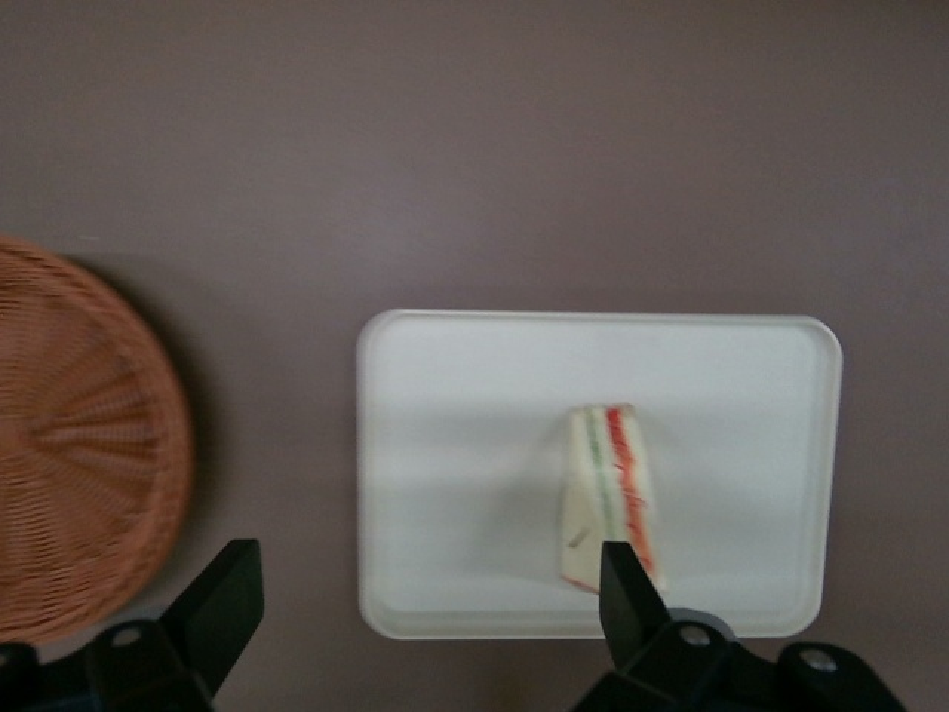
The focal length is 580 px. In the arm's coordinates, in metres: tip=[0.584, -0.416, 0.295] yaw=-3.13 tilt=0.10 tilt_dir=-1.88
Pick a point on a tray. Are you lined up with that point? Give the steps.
Tray: at (461, 447)
Where the gripper would land: (449, 405)
Error right in the image: about 0.010 m
Error up in the image: about -0.033 m
Image right, in the arm's axes = (cos(yaw), sin(yaw)) = (cos(-3.13), sin(-3.13)) = (-1.000, -0.012)
Image up, in the arm's axes = (-sin(yaw), cos(yaw)) = (0.012, -1.000)
Move = error right * image right + error up * image up = 0.010 * (-1.000, -0.012) + (-0.033) * (0.012, -1.000) = (-0.010, 0.033) m
Target = tip + move = (0.584, -0.416) + (-0.010, 0.033) = (0.574, -0.383) m
Length of the move = sqrt((-0.010)^2 + 0.033^2) = 0.034 m
Lined up (within 0.02 m)? 0.034 >= 0.02, so no
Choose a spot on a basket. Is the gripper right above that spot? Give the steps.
Basket: at (74, 447)
Where the gripper would land: (449, 405)
Error right in the image: about -0.284 m
Error up in the image: about -0.026 m
Image right, in the arm's axes = (cos(yaw), sin(yaw)) = (cos(-3.13), sin(-3.13)) = (-1.000, -0.012)
Image up, in the arm's axes = (-sin(yaw), cos(yaw)) = (0.012, -1.000)
Move = error right * image right + error up * image up = -0.284 * (-1.000, -0.012) + (-0.026) * (0.012, -1.000) = (0.284, 0.029) m
Target = tip + move = (0.584, -0.416) + (0.284, 0.029) = (0.868, -0.387) m
Length of the move = sqrt(0.284^2 + 0.029^2) = 0.285 m
Lined up (within 0.02 m)? 0.285 >= 0.02, so no
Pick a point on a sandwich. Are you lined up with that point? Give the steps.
Sandwich: at (611, 497)
Where the gripper would land: (449, 405)
Error right in the image: about 0.117 m
Error up in the image: about -0.063 m
Image right, in the arm's axes = (cos(yaw), sin(yaw)) = (cos(-3.13), sin(-3.13)) = (-1.000, -0.012)
Image up, in the arm's axes = (-sin(yaw), cos(yaw)) = (0.012, -1.000)
Move = error right * image right + error up * image up = 0.117 * (-1.000, -0.012) + (-0.063) * (0.012, -1.000) = (-0.118, 0.062) m
Target = tip + move = (0.584, -0.416) + (-0.118, 0.062) = (0.466, -0.354) m
Length of the move = sqrt((-0.118)^2 + 0.062^2) = 0.133 m
Lined up (within 0.02 m)? 0.133 >= 0.02, so no
